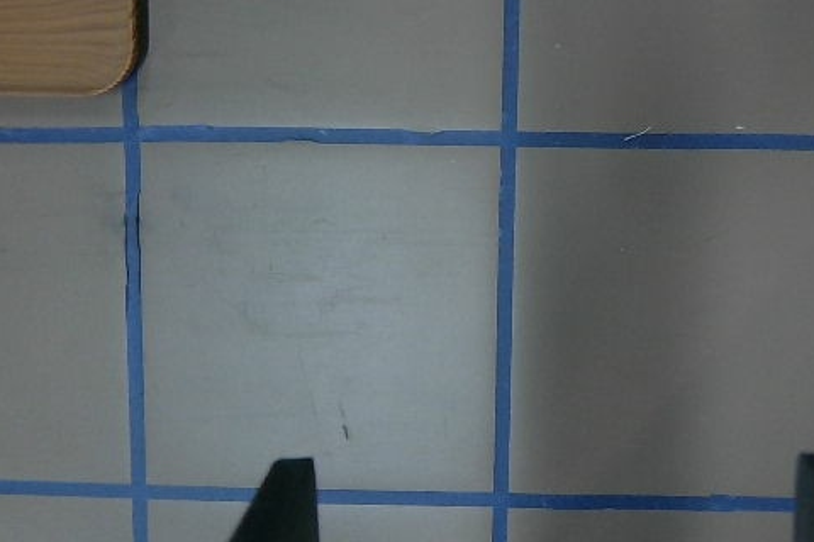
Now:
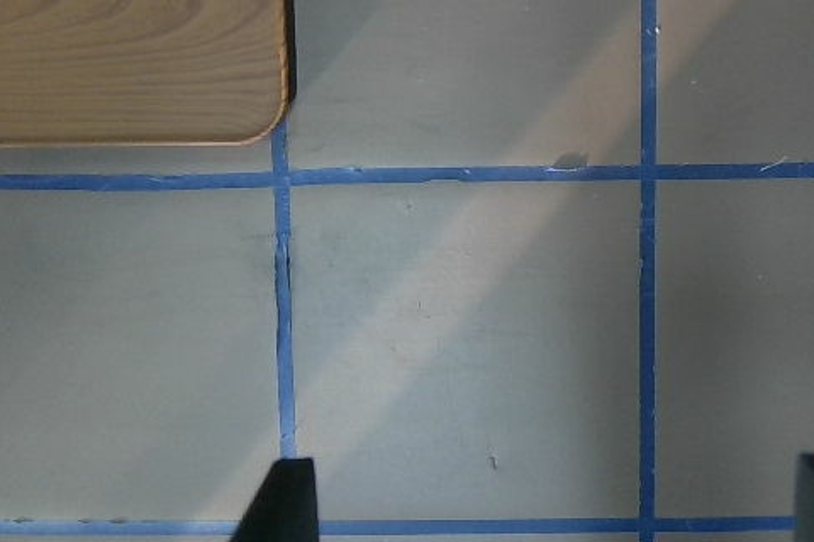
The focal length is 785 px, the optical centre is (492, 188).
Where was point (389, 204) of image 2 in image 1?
[242, 163]
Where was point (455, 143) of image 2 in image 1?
[310, 102]
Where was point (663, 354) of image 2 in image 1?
[521, 326]
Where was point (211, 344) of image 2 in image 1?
[59, 302]
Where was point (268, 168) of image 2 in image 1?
[119, 123]
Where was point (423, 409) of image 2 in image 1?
[274, 375]
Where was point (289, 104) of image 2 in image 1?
[138, 57]
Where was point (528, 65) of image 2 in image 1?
[387, 23]
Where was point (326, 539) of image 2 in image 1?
[170, 504]
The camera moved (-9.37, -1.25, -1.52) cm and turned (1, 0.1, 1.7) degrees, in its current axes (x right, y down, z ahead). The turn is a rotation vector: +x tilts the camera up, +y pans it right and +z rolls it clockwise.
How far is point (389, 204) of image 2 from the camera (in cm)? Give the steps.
In image 1: (242, 163)
Lens distortion: small
Without the rotation = (242, 163) rotated by (-1, -0.1, -1.7) degrees = (240, 184)
Disparity in x = 240 − 389 = -149 px
Pixels from centre = 240 − 492 = -252 px
Depth = (focal length × move right − pixels from centre × move ahead) ÷ disparity = (785 × (-9.37) − (-252) × (-1.52)) ÷ (-149) = (-7355.45 − 383.04) ÷ (-149) = -7738.49 ÷ (-149) = 51.9 cm
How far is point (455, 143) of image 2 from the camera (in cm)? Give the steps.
In image 1: (310, 102)
Lens distortion: small
Without the rotation = (310, 102) rotated by (-1, -0.1, -1.7) degrees = (307, 121)
Disparity in x = 307 − 455 = -148 px
Pixels from centre = 307 − 492 = -185 px
Depth = (focal length × move right − pixels from centre × move ahead) ÷ disparity = (785 × (-9.37) − (-185) × (-1.52)) ÷ (-148) = (-7355.45 − 281.2) ÷ (-148) = -7636.65 ÷ (-148) = 51.6 cm
